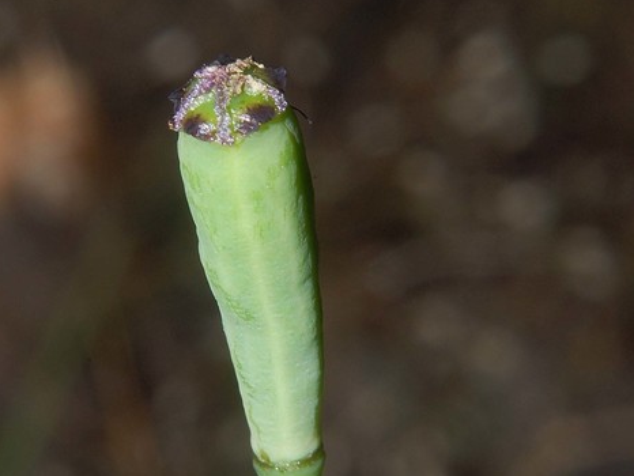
Checking: how far is point (291, 420) from my camera right now? ~10.0 cm
How long would a straight line from the dried flower remnant at capsule top at (229, 99) to the green seed capsule at (256, 246) be? ~0.8 cm
For this image, determine the depth of point (310, 374). ~9.7 cm
Work out how far point (310, 374) is from point (291, 420). ~0.4 cm
